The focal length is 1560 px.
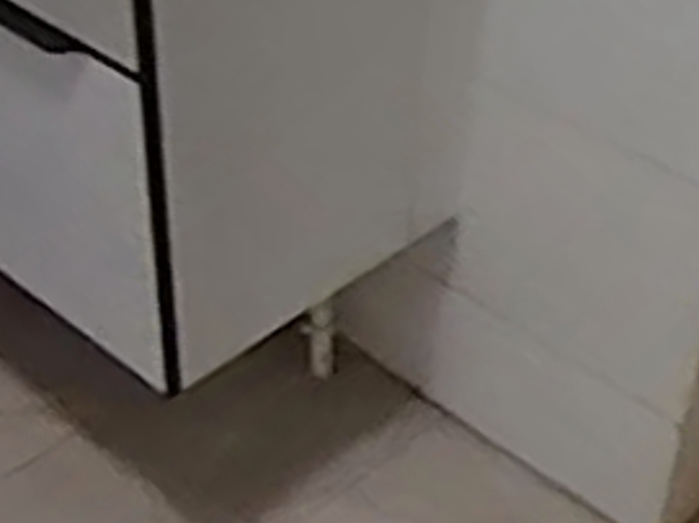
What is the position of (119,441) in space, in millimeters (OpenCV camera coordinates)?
(-255, 201, 1719)

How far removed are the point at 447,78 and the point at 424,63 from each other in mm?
38

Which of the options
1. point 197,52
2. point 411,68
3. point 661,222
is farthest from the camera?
point 661,222

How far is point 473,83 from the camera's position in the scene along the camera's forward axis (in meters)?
1.503

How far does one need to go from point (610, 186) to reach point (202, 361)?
17.53 inches

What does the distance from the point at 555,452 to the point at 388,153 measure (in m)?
0.413

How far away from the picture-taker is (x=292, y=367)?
5.693ft

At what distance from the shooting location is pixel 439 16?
4.683 feet

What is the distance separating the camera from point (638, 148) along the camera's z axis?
157.7 centimetres

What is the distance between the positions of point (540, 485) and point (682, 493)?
14.6 cm

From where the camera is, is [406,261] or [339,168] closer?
[339,168]

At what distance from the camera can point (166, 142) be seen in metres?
1.280

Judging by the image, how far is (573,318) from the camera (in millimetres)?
1656

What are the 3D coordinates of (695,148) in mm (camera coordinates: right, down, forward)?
(335, -110, 1580)

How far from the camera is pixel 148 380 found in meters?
1.426

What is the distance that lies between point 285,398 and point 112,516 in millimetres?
234

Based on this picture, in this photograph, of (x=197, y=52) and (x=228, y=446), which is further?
(x=228, y=446)

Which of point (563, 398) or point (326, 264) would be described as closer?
point (326, 264)

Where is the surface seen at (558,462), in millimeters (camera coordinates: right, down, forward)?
(222, 216, 1698)

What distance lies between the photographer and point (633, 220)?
1.607 meters

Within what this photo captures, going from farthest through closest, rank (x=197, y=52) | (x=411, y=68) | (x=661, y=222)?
1. (x=661, y=222)
2. (x=411, y=68)
3. (x=197, y=52)

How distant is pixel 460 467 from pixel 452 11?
1.726ft

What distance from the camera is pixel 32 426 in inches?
68.63
